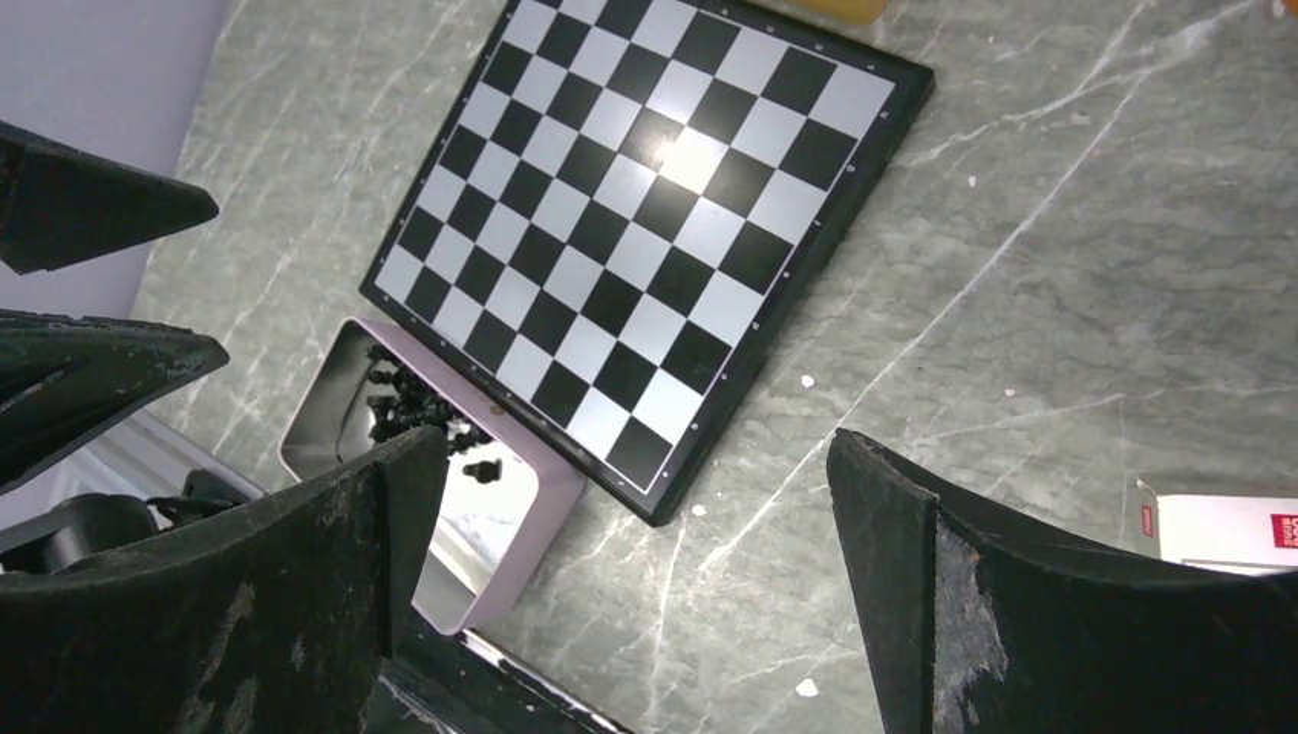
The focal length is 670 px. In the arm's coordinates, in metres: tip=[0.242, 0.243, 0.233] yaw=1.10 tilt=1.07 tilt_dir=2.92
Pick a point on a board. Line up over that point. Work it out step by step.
Board: at (669, 138)
Spot straight below the gripper: (823, 454)
Offset right in the image ≈ -0.079 m
Offset up in the image ≈ 0.183 m
Image right, in the arm's axes = (cos(yaw), sin(yaw)) = (cos(1.10), sin(1.10)) = (0.454, 0.891)
Image up, in the arm's axes = (-sin(yaw), cos(yaw)) = (-0.891, 0.454)
Move = offset right × image right + offset up × image up = -0.079 × (0.454, 0.891) + 0.183 × (-0.891, 0.454) = (-0.199, 0.013) m
Goal = tip + move = (0.242, 0.243) + (-0.199, 0.013) = (0.043, 0.256) m
Distance to move = √((-0.199)² + 0.013²) = 0.199 m
Lined up before moving (within 0.02 m)? 0.199 ≥ 0.02, so no
